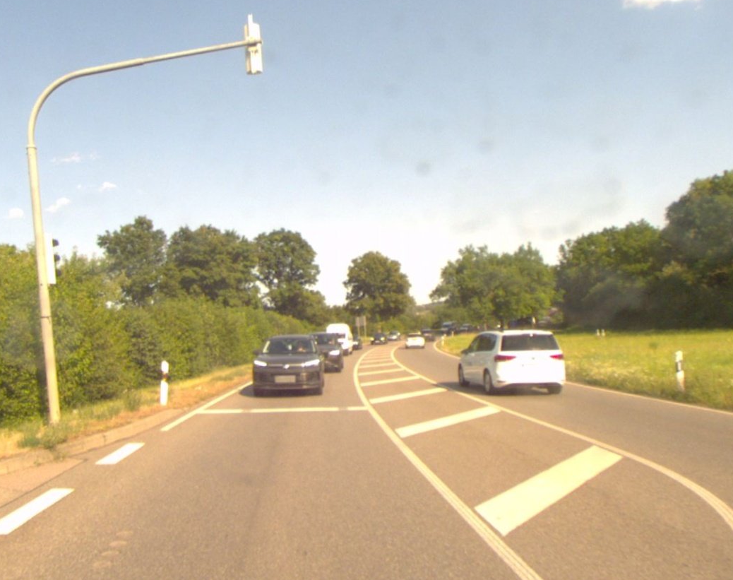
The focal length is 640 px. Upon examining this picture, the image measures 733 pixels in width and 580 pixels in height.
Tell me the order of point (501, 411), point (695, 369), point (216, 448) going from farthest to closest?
1. point (695, 369)
2. point (501, 411)
3. point (216, 448)

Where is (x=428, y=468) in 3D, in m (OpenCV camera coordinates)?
(0.71, 2.26, 8.12)

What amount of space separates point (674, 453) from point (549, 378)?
5.31 meters

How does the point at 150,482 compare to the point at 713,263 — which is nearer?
the point at 150,482

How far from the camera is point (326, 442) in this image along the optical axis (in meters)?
10.1

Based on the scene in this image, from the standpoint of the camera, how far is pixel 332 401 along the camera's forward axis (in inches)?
638

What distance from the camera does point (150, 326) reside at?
21.5 metres

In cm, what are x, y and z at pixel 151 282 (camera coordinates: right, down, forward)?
(-2627, -78, 7458)

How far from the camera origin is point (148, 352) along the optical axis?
2024 cm

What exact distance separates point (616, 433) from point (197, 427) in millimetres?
7319

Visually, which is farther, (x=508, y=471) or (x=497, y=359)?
(x=497, y=359)

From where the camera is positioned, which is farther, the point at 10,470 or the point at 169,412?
the point at 169,412

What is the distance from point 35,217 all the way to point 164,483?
18.0 ft

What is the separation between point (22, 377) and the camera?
39.1ft

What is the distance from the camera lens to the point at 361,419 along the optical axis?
12.6 m

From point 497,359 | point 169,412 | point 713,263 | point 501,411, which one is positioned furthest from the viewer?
point 713,263

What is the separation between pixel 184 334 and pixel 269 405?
422 inches

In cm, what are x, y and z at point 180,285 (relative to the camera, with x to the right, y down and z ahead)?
(-2349, -57, 7729)

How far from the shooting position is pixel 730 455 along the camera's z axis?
29.8 ft

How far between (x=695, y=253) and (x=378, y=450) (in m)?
81.6

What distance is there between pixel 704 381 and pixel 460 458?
7.91m

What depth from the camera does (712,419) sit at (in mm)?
12715

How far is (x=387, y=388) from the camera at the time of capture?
64.3ft
